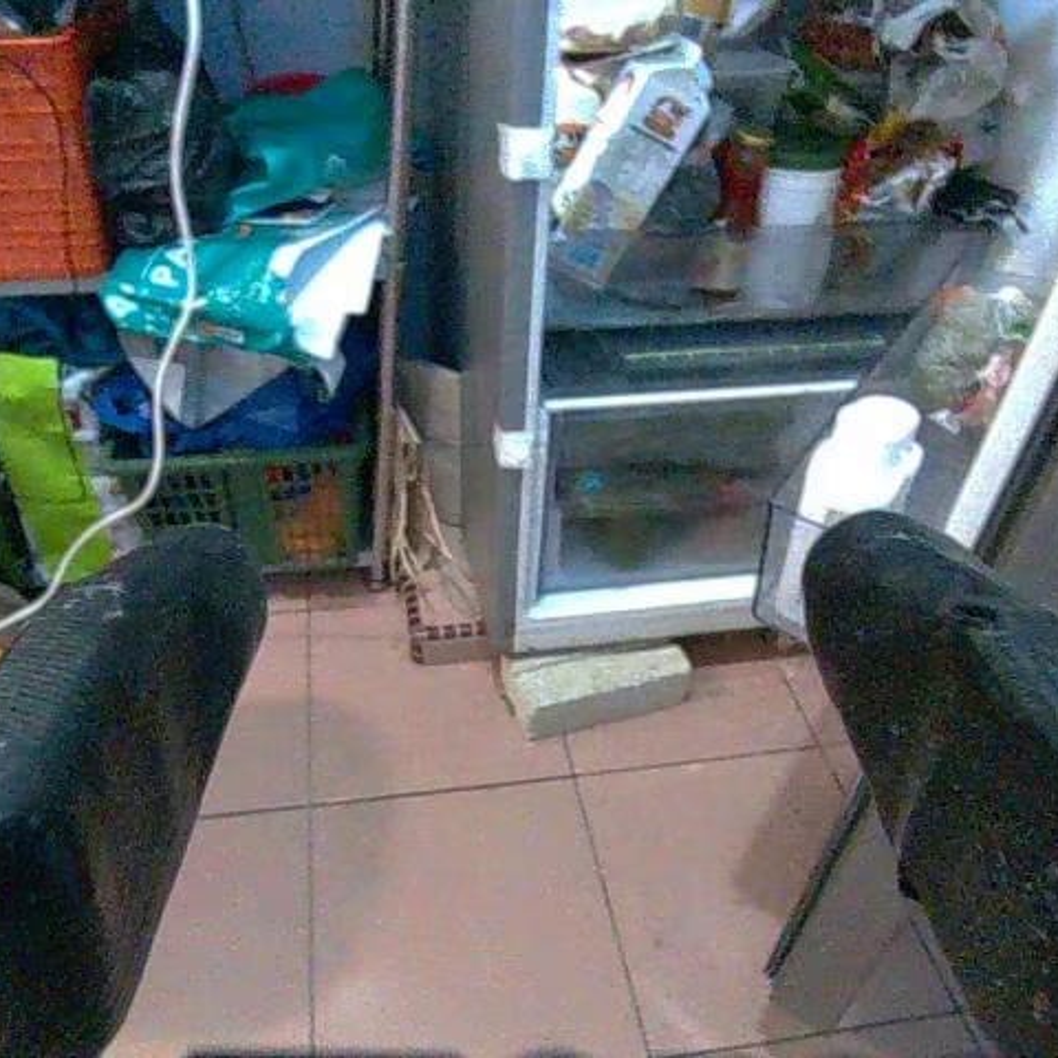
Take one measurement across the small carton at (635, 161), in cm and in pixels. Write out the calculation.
Physical size ≈ 8.5 cm
Endpoints: (587, 133), (669, 180)
Size in the image = √((669 - 587)² + (180 - 133)²) = 95 px
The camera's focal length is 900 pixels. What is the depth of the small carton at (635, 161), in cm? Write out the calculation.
Distance = focal length × physical size / size in the image = 900 × 8.5 / 95 = 80.5 cm
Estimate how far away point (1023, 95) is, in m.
0.813
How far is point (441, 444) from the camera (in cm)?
104.5
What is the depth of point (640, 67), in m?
0.758
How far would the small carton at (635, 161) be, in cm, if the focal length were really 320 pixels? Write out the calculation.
Distance = focal length × physical size / size in the image = 320 × 8.5 / 95 = 28.6 cm
